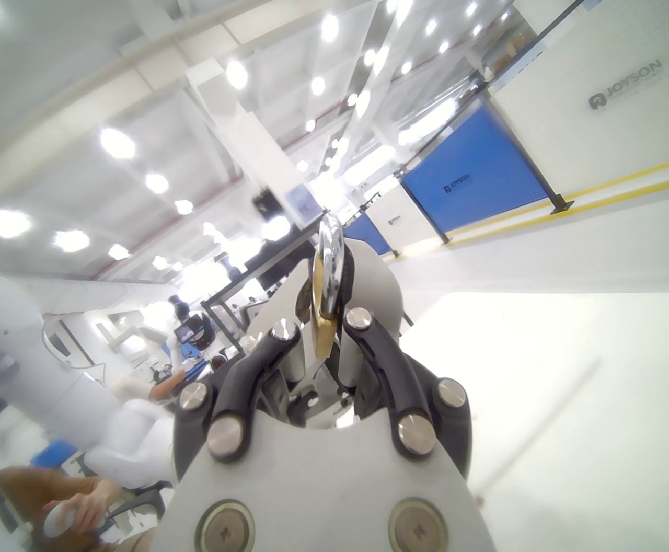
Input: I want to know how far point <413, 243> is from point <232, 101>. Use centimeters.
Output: 284.8 centimeters
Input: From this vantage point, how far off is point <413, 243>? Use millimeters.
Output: 3441 millimeters
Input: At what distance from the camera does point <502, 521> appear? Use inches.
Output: 8.5 inches
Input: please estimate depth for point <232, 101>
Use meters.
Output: 2.835 meters
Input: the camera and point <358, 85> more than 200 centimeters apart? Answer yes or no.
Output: yes
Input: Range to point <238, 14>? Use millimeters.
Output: 2504 millimeters
